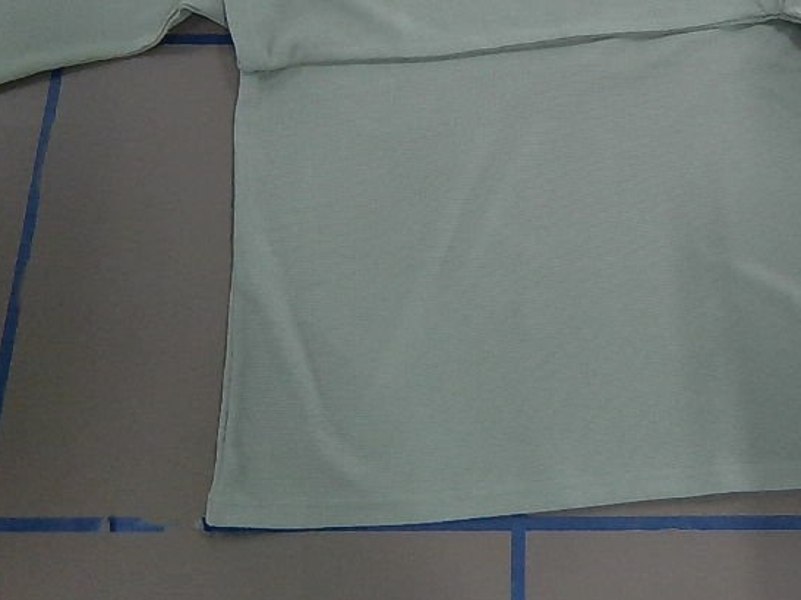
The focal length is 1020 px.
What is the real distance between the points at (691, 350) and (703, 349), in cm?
1.0
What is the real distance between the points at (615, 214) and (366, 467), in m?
0.278
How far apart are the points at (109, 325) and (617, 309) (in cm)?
40.1
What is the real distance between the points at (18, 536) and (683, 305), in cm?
52.7
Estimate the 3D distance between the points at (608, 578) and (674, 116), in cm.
37.1
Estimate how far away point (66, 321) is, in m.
0.807
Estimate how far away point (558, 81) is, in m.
0.878
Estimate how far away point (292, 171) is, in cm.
85.3
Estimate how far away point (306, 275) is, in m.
0.820
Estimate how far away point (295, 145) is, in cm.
85.7
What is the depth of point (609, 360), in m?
0.799
